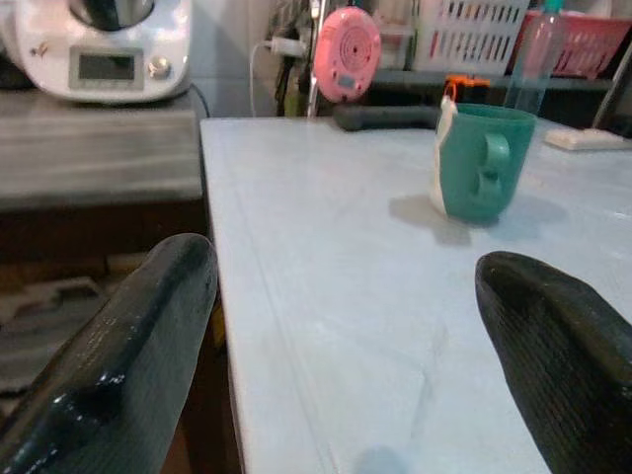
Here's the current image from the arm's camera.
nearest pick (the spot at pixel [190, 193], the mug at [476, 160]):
the mug at [476, 160]
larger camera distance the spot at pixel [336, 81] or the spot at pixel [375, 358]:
the spot at pixel [336, 81]
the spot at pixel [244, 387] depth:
20 cm
